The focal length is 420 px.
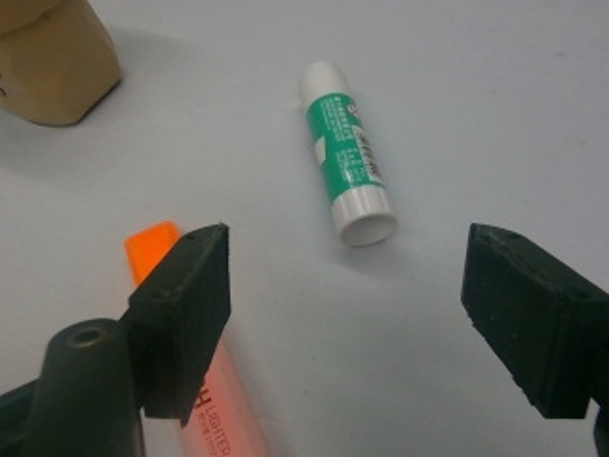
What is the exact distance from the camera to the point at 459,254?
0.173m

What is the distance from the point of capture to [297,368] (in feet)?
0.509

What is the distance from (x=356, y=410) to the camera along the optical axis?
0.146 meters

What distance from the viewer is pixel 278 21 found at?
275mm

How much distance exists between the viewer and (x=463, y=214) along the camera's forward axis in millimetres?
183

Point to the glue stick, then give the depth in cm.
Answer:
(345, 155), 17.5 cm

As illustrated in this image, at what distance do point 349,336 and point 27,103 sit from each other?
0.208 m

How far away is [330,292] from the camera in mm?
170

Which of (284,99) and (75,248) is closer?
(75,248)

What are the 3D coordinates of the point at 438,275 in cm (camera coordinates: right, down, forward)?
(5.5, 1.9, 16.9)

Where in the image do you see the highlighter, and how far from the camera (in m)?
(214, 421), 0.135 m

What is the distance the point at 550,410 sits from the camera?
7.1cm

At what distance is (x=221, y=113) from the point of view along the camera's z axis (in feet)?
0.764

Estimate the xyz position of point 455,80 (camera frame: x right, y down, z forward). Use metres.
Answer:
(0.084, -0.082, 0.228)

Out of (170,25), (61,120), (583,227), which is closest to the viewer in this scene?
(583,227)

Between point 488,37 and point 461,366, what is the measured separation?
0.198m

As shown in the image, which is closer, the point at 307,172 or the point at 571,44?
the point at 307,172

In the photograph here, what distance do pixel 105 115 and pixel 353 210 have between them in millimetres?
168

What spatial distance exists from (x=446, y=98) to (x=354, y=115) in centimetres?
6.4
